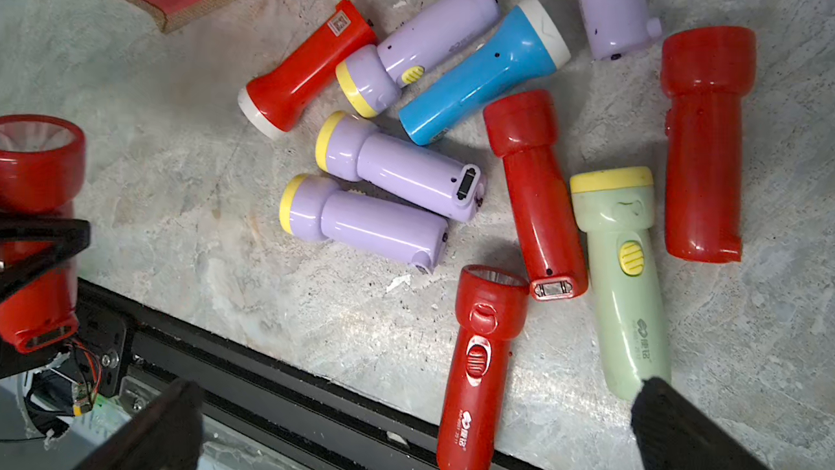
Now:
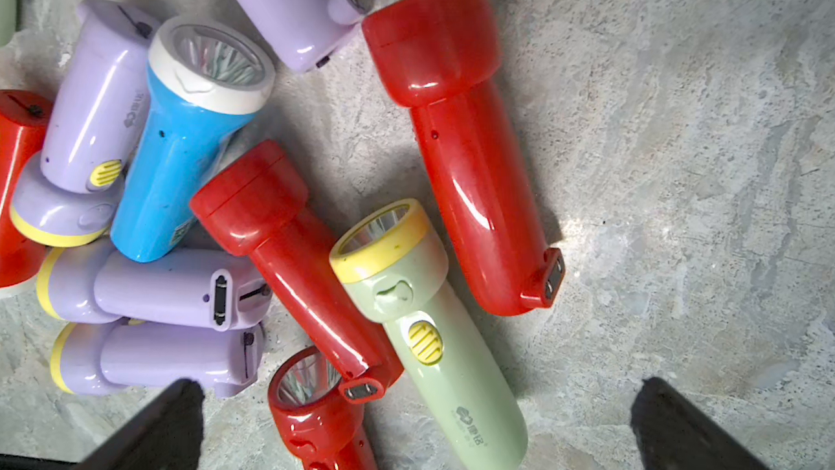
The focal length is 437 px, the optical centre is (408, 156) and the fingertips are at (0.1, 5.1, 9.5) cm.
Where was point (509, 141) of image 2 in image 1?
[737, 143]
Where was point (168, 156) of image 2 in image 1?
[492, 69]
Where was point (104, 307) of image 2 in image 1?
[360, 165]
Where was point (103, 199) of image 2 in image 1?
[398, 91]
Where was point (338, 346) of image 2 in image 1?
[543, 248]
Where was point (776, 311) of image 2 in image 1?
out of view
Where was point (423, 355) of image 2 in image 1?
[627, 266]
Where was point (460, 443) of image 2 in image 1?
[630, 352]
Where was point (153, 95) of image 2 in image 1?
[497, 33]
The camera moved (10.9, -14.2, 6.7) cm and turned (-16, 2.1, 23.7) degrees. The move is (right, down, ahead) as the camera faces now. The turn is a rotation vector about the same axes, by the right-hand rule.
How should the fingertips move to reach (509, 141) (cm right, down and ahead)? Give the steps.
Same point in image 1: (737, 143)
Lens distortion: small
Without the rotation = (737, 143) rotated by (16, -2.1, -23.7) degrees = (681, -119)
Shift in y = -119 − 141 = -260 px
Pixels from centre = -119 − 156 = -275 px
Depth = (focal length × move down − pixels from centre × move ahead) / shift = (437 × (-14.2) − (-275) × 6.7) / (-260) = (-6205.4 − (-1842.5)) / (-260) = -4362.9 / (-260) = 16.8 cm
Right of the camera = (x − centre x) × depth / focal length = (509 − 408) × 16.8 / 437 = 3.9 cm
Down from the camera = (y − centre y) × depth / focal length = (141 − 156) × 16.8 / 437 = -0.6 cm
From the fingertips = (right, down, depth) − fingertips = (3.9, -0.6, 16.8) − (0.1, 5.1, 9.5) = (3.8, -5.7, 7.3) cm
Is that point where the fingertips would close? no
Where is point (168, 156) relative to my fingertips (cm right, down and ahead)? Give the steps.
Same point in image 1: (492, 69)
Lens distortion: small
Without the rotation = (492, 69) rotated by (16, -2.1, -23.7) degrees = (411, -92)
Shift in y = -92 − 156 = -248 px
Pixels from centre = -92 − 156 = -248 px
Depth = (focal length × move down − pixels from centre × move ahead) / shift = (437 × (-14.2) − (-248) × 6.7) / (-248) = (-6205.4 − (-1661.6)) / (-248) = -4543.8 / (-248) = 18.3 cm
Right of the camera = (x − centre x) × depth / focal length = (168 − 408) × 18.3 / 437 = -10.1 cm
Down from the camera = (y − centre y) × depth / focal length = (156 − 156) × 18.3 / 437 = 0.0 cm
From the fingertips = (right, down, depth) − fingertips = (-10.1, 0.0, 18.3) − (0.1, 5.1, 9.5) = (-10.2, -5.1, 8.8) cm
Is that point where the fingertips would close? no
